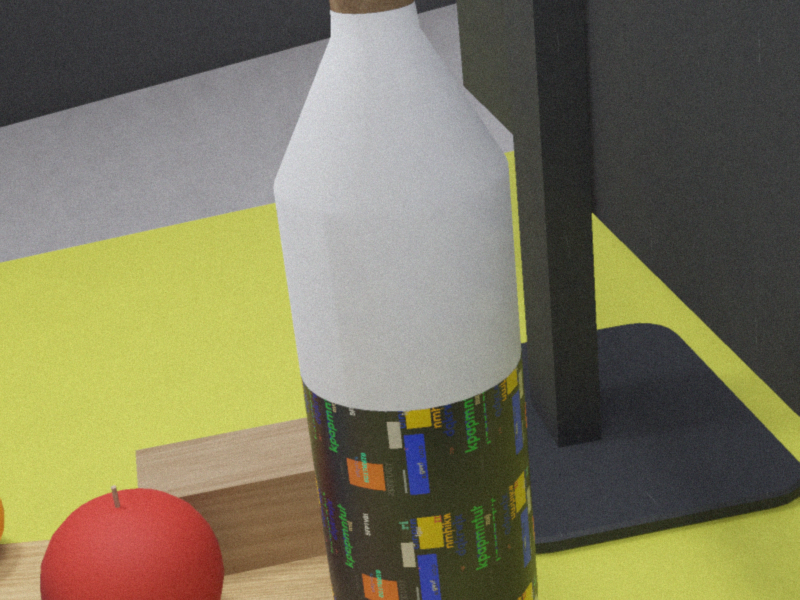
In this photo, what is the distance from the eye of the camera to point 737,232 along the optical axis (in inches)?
19.99

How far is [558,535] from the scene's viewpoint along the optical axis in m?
0.66

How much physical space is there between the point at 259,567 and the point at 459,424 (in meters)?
0.22

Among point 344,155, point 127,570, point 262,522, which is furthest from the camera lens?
point 262,522

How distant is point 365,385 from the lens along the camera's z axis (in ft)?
1.59

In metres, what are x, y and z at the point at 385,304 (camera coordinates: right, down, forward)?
(-0.005, 0.002, 0.469)

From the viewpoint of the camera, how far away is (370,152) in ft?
1.50

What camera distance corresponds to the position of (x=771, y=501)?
675 mm

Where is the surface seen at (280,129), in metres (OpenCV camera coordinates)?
(-0.323, -0.461, 3.581)

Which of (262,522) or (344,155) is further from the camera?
(262,522)

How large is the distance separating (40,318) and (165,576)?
0.47m

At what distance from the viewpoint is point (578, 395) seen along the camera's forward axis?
0.73 m

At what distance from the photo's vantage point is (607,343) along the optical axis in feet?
2.78

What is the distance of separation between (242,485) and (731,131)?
0.977ft

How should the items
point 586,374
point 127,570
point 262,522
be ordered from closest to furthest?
point 127,570 → point 262,522 → point 586,374

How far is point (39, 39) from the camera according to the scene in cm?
390.0

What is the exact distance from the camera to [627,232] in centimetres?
63.8

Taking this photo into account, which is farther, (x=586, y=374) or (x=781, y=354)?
(x=586, y=374)

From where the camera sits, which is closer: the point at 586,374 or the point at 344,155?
the point at 344,155

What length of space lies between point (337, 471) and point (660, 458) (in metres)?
0.26

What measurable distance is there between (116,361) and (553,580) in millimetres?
400

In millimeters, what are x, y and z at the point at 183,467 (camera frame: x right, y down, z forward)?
(-110, 85, 673)

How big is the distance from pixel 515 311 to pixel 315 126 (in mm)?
105
